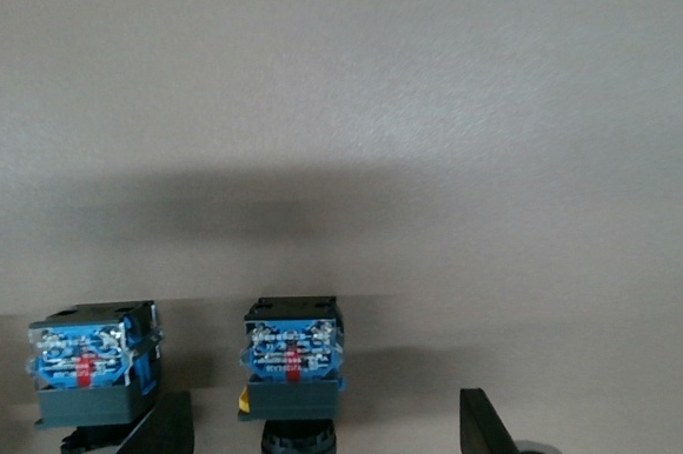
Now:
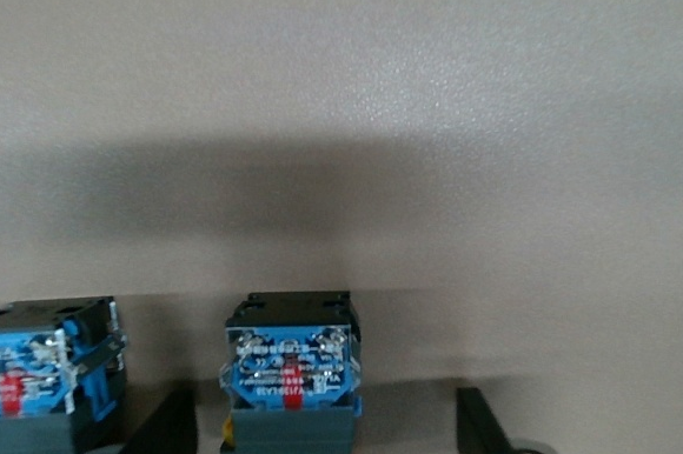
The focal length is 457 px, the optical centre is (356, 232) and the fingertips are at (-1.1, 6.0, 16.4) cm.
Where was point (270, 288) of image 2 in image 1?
[275, 293]
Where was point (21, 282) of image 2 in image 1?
[84, 289]
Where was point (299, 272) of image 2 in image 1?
[298, 280]
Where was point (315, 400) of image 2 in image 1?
[309, 375]
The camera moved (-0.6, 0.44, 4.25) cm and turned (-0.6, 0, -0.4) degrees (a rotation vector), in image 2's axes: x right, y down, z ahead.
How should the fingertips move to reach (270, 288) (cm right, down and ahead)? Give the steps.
In image 1: (275, 293)
Lens distortion: small
With the camera's turn undone = (275, 293) rotated by (0.6, 0, 0.4) degrees = (275, 288)
Shift in x = 275 - 270 = 5 px, too small to triangulate
Depth: about 14.5 cm
Right of the camera = (x - centre x) * depth / focal length = (270 - 356) * 14.5 / 457 = -2.7 cm
Down from the camera = (y - centre y) * depth / focal length = (288 - 232) * 14.5 / 457 = 1.8 cm
Offset = (right, down, depth) - fingertips = (-2.7, 1.8, 14.5) - (-1.1, 6.0, 16.4) = (-1.6, -4.2, -1.9) cm
Would closing now pinch that exact spot? no
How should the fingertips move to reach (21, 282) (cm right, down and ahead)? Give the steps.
In image 1: (84, 289)
Lens distortion: small
With the camera's turn undone = (84, 289) rotated by (0.6, 0, 0.4) degrees = (84, 282)
Shift in x = 84 - 21 = 63 px
Pixels from centre = 84 - 356 = -272 px
Depth = (focal length * move right - pixels from centre * move ahead) / shift = (457 * (-0.6) - (-272) * 4.25) / 63 = (-274.2 - (-1156)) / 63 = 881.8 / 63 = 14.0 cm
Right of the camera = (x - centre x) * depth / focal length = (21 - 356) * 14.0 / 457 = -10.3 cm
Down from the camera = (y - centre y) * depth / focal length = (282 - 232) * 14.0 / 457 = 1.5 cm
Offset = (right, down, depth) - fingertips = (-10.3, 1.5, 14.0) - (-1.1, 6.0, 16.4) = (-9.2, -4.5, -2.4) cm
Would closing now pinch that exact spot? no
